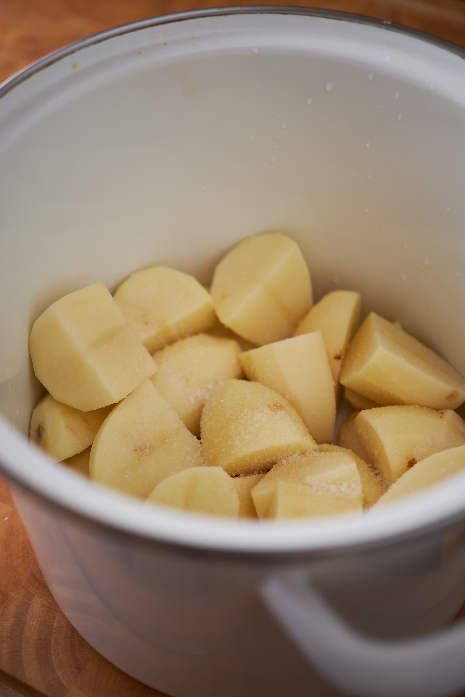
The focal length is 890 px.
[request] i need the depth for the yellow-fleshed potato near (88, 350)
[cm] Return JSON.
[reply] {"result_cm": 35.1}
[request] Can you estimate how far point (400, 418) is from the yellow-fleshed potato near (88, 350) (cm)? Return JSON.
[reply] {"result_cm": 12.8}
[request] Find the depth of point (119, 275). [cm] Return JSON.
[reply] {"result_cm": 39.5}
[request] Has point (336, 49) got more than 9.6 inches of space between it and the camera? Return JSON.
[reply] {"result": true}
